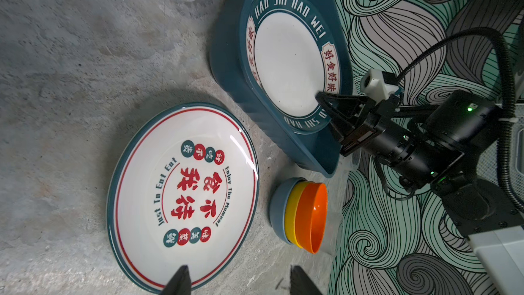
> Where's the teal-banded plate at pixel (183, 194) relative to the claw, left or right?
Looks like left.
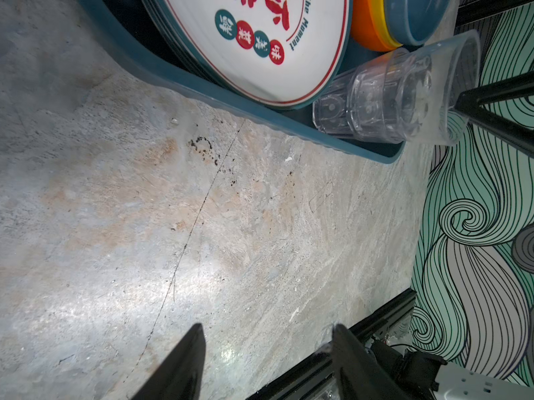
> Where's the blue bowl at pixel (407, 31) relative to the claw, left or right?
Looks like right.
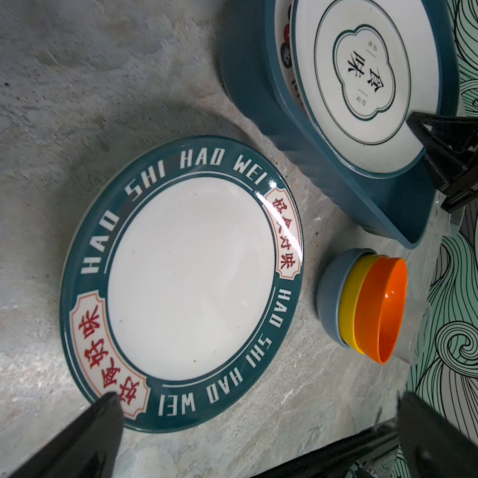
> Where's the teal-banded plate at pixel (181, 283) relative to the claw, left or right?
Looks like left.
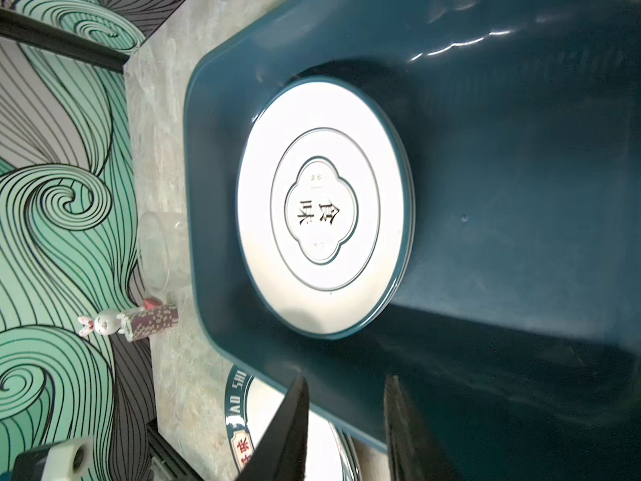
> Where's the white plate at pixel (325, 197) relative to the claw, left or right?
Looks like left.
